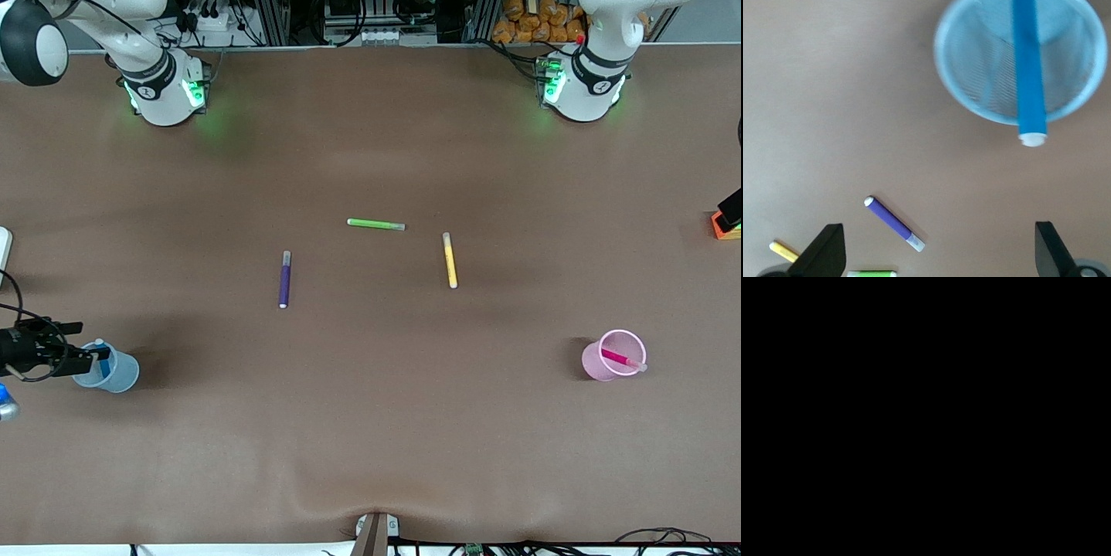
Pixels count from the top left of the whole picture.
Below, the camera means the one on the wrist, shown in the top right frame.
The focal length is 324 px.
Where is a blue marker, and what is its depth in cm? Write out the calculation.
Pixel: (1028, 67)
Edge pixels: (1016, 69), (1041, 67)
Apparent size = √((1041 - 1016)² + (69 - 67)²) = 25 px
True size ≈ 1.6 cm
Distance = focal length × true size / apparent size = 324 × 1.6 / 25 = 20.7 cm
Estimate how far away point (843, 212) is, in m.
0.543
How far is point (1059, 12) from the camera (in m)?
0.246
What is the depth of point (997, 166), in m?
0.378
